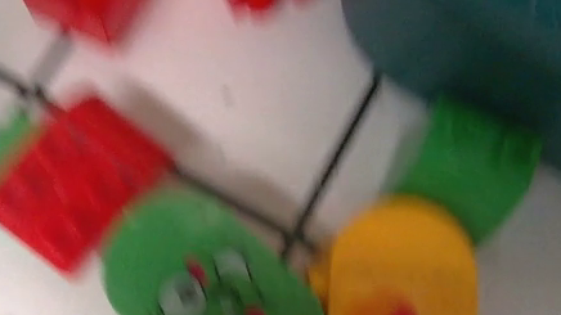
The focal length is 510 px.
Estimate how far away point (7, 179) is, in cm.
12.8
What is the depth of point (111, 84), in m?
0.170
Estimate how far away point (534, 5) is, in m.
0.176
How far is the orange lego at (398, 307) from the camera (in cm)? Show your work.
Actual size ≈ 3.8 cm
Edge pixels: (328, 309), (477, 306)
Apparent size = √((477 − 328)² + (309 − 306)²) = 149 px
Depth = focal length × actual size / apparent size = 510 × 3.8 / 149 = 13.0 cm
